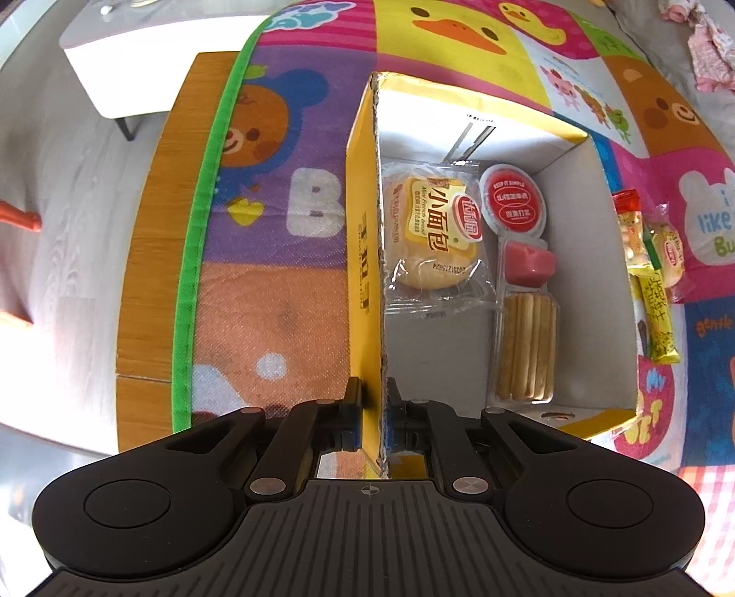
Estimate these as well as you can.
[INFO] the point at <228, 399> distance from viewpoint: 17.5 centimeters
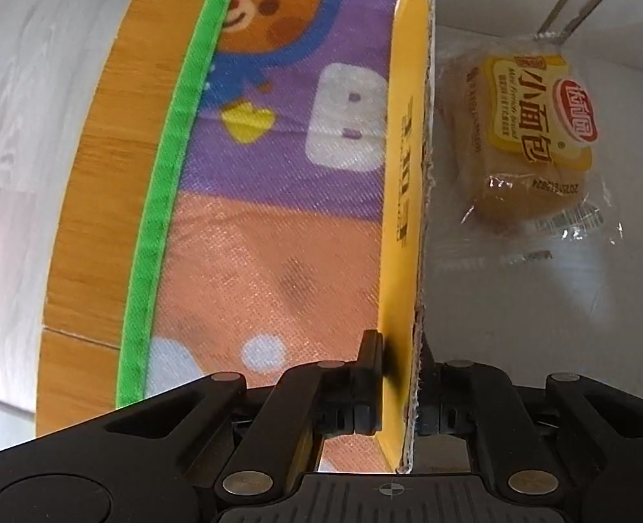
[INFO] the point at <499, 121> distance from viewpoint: 15.8 centimeters
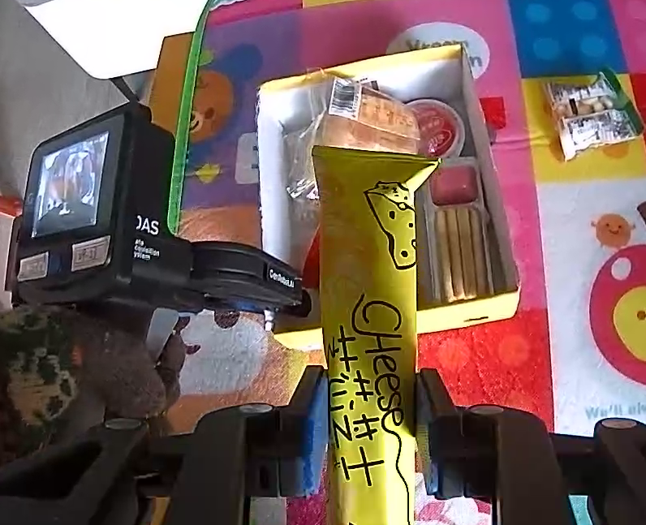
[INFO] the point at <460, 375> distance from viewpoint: 41.4 centimeters
